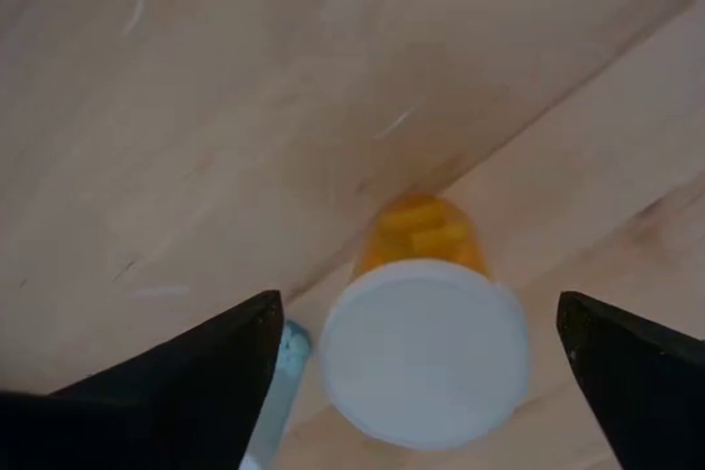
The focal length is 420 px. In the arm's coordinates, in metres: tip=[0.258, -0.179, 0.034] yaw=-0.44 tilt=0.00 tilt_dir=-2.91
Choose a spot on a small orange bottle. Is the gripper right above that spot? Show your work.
Small orange bottle: pixel (422, 332)
Going straight down, the gripper lands at: (425, 312)
Error right in the picture ≈ -0.002 m
Error up in the picture ≈ 0.005 m (measured in the arm's xy plane; from this camera angle, the point appears below the landing spot)
Picture right, in the arm's axes = (cos(yaw), sin(yaw)) = (cos(-0.44), sin(-0.44)) = (0.905, -0.426)
Picture up, in the arm's axes = (-sin(yaw), cos(yaw)) = (0.426, 0.905)
Move = error right * picture right + error up * picture up = -0.002 * (0.905, -0.426) + 0.005 * (0.426, 0.905) = (0.000, 0.005) m
New position = tip + move = (0.258, -0.179) + (0.000, 0.005) = (0.258, -0.174) m
Length of the move = sqrt(0.000^2 + 0.005^2) = 0.005 m
Lined up (within 0.02 m)? 0.005 < 0.02, so yes
